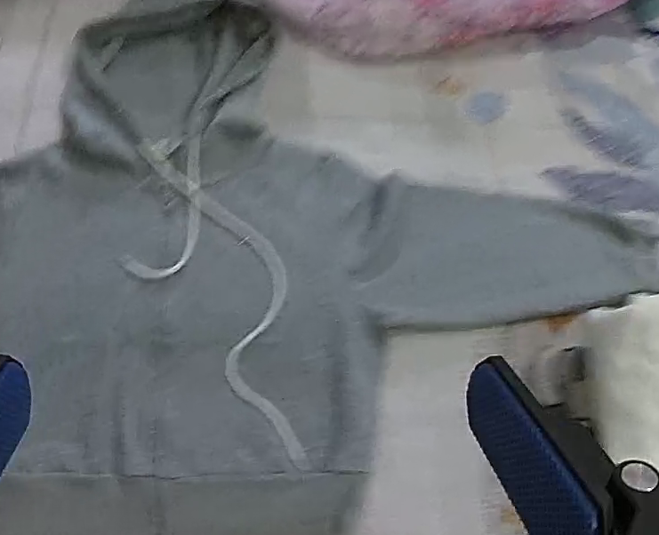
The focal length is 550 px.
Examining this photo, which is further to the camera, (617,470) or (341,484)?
(341,484)

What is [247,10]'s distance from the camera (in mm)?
484

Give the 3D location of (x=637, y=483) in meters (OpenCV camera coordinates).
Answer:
(0.055, 0.038, 0.080)

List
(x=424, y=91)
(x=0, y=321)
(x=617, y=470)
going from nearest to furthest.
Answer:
(x=617, y=470) < (x=0, y=321) < (x=424, y=91)

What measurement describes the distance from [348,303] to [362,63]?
9.49 inches

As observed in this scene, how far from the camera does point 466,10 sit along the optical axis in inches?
19.92

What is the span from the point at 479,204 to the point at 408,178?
6.8 centimetres

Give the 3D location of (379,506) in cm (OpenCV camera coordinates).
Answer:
(4.0, 17.4, 37.4)

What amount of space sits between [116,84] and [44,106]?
0.236ft

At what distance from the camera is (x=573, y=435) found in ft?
0.319

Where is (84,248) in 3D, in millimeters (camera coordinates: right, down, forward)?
(-188, -13, 395)

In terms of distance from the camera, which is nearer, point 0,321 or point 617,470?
point 617,470

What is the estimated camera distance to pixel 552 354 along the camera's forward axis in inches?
17.27

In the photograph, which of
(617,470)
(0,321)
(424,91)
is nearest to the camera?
(617,470)

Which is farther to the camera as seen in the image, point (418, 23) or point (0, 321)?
point (418, 23)

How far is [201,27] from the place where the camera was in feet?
1.554

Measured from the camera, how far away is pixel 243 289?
40.6 centimetres

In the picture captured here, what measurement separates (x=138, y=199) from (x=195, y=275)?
0.261 ft

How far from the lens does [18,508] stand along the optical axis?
0.320m

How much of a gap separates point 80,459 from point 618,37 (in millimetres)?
731

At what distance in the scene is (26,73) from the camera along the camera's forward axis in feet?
1.436

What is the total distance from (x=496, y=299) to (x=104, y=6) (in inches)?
18.36

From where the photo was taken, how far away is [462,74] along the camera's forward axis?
52.2 centimetres
